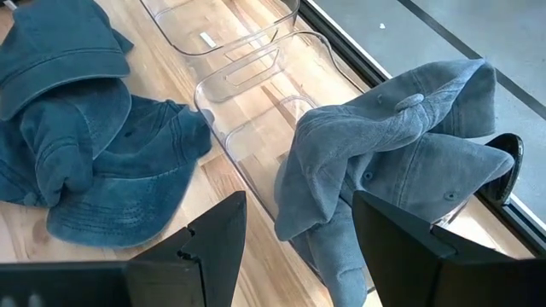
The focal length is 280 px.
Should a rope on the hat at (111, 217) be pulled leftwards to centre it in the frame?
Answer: no
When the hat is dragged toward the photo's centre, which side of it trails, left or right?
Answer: left
